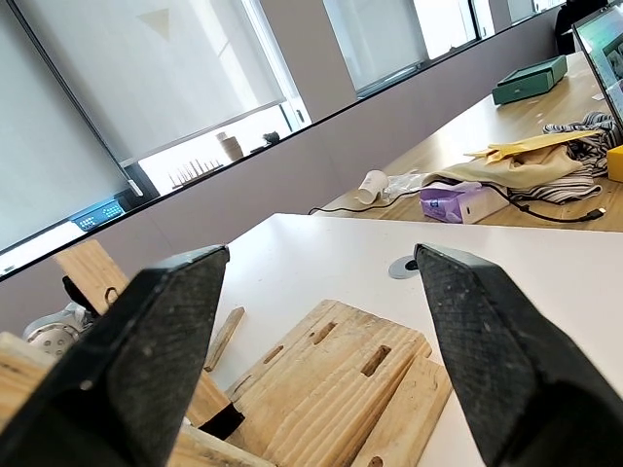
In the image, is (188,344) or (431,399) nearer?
(188,344)

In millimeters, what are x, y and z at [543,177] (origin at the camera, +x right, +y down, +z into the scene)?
(355, -109, 460)

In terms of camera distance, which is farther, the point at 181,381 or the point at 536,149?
the point at 536,149

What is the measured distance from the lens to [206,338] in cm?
8.5

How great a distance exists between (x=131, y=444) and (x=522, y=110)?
1186 mm

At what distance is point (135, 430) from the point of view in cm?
6.2

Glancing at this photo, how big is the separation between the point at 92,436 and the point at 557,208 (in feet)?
1.837

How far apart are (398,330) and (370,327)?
3.3cm

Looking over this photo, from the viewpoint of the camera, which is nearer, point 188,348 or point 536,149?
point 188,348

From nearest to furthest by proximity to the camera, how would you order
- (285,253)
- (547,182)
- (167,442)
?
1. (167,442)
2. (547,182)
3. (285,253)

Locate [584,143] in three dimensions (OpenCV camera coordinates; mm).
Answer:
(436, -169, 474)

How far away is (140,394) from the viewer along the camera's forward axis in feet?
0.203

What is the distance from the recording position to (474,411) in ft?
0.230

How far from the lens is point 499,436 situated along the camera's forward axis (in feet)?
0.201

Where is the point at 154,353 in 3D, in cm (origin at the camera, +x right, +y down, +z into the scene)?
(-3.5, 2.3, 6.5)

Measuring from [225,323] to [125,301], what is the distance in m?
0.505

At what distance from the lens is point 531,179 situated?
0.467 metres

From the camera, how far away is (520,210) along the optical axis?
474 millimetres

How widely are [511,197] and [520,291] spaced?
528mm

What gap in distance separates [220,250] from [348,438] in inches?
8.00

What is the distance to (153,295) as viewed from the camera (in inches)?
2.58

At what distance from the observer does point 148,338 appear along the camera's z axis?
0.063 metres

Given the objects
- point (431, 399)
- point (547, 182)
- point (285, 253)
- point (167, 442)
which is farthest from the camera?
point (285, 253)
